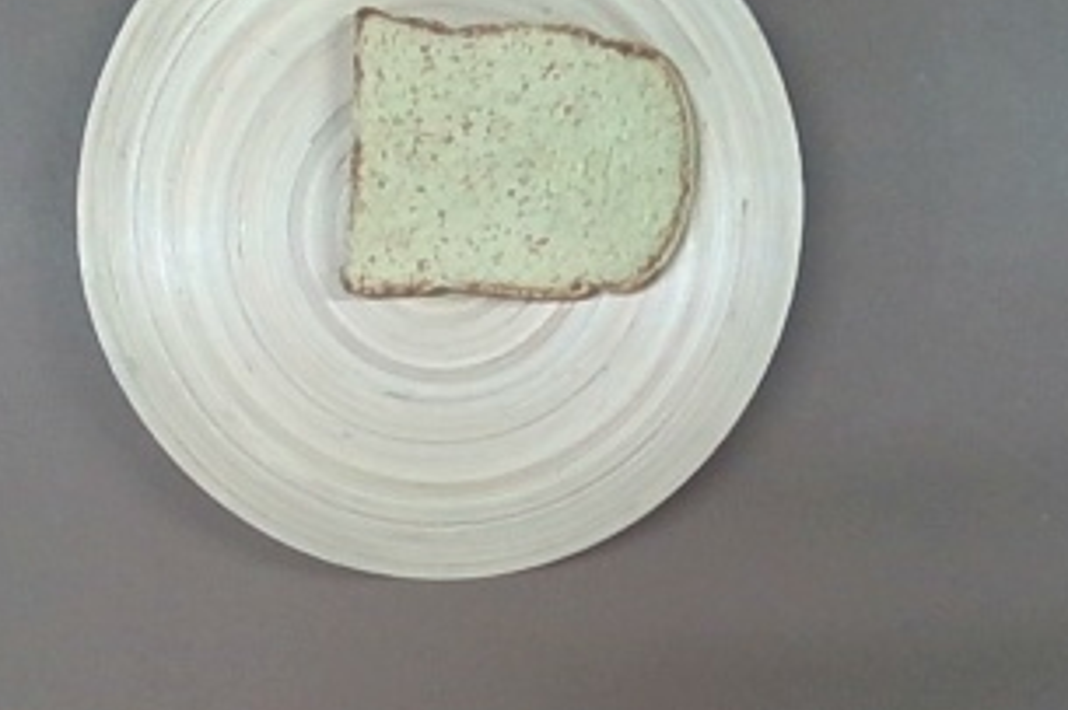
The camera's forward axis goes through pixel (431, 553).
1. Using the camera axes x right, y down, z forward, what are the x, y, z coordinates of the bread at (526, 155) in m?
(0.040, -0.166, 0.563)
